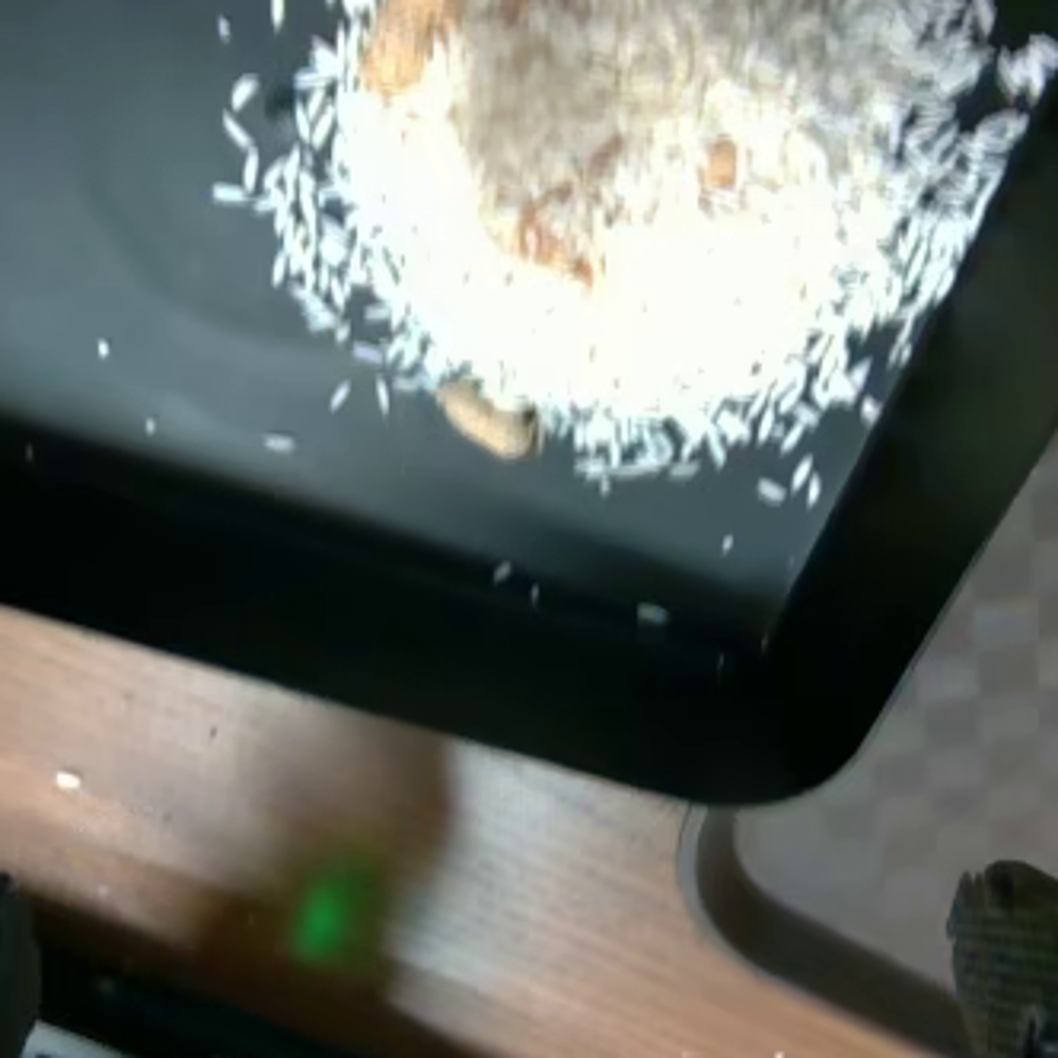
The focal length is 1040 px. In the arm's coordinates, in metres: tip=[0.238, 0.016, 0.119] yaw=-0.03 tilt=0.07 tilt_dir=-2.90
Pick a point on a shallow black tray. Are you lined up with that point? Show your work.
Shallow black tray: pixel (715, 709)
Spot straight below the gripper: (524, 436)
Error right in the image ≈ 0.044 m
Error up in the image ≈ -0.058 m
Image right, in the arm's axes = (cos(yaw), sin(yaw)) = (cos(-0.03), sin(-0.03)) = (1.000, -0.030)
Image up, in the arm's axes = (-sin(yaw), cos(yaw)) = (0.030, 1.000)
Move = error right × image right + error up × image up = 0.044 × (1.000, -0.030) + (-0.058) × (0.030, 1.000) = (0.042, -0.059) m
Goal = tip + move = (0.238, 0.016) + (0.042, -0.059) = (0.280, -0.043) m
Distance to move = √(0.042² + (-0.059)²) = 0.072 m
Lined up (within 0.02 m)? 0.072 ≥ 0.02, so no
